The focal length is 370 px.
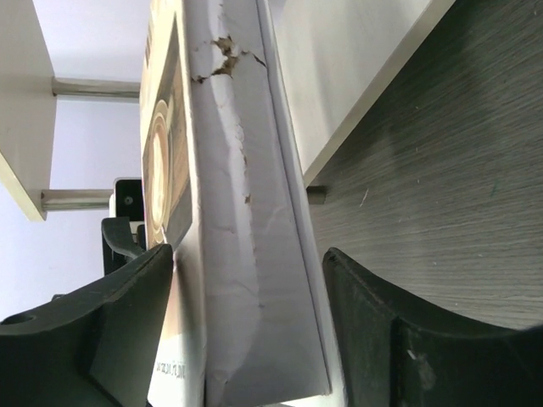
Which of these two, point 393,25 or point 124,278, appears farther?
point 393,25

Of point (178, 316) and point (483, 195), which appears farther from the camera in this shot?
point (483, 195)

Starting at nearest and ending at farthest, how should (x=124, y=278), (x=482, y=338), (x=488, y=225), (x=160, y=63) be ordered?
1. (x=482, y=338)
2. (x=124, y=278)
3. (x=160, y=63)
4. (x=488, y=225)

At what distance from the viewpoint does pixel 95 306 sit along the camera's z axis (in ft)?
0.264

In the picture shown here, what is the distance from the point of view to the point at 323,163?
371mm

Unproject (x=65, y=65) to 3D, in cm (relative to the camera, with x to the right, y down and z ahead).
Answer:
(-41.0, -27.5, 70.8)

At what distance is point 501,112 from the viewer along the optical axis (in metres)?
0.248

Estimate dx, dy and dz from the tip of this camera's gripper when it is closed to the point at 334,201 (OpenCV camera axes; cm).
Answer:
(8.8, -2.2, 30.9)

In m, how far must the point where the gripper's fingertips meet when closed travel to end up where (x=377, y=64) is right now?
0.187

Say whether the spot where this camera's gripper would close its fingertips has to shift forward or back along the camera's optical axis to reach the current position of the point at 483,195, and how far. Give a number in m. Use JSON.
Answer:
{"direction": "forward", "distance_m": 0.113}

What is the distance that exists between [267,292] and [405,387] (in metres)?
0.052

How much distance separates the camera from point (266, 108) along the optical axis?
0.440ft

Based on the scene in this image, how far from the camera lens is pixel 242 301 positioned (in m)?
0.112

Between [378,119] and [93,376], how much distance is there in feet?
1.151

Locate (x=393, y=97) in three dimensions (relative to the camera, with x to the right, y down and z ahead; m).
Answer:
(0.113, -0.100, 0.350)

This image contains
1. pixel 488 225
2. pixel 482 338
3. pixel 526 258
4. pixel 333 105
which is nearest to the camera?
pixel 482 338

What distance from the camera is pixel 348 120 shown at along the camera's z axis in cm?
31.3

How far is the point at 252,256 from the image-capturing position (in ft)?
0.384

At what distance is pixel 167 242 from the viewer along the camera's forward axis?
16.1cm

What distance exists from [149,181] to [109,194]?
0.208 metres

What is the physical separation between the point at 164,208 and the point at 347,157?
29.4 centimetres

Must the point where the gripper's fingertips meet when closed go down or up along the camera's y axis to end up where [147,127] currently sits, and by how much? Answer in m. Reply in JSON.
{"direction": "up", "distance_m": 0.069}

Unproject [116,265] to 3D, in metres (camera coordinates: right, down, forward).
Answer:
(-0.123, 0.049, 0.283)

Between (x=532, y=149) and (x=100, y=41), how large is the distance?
0.681m

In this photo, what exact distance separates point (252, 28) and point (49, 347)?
13.0 centimetres

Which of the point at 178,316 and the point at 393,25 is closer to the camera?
the point at 178,316

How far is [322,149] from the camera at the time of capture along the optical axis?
1.145 ft
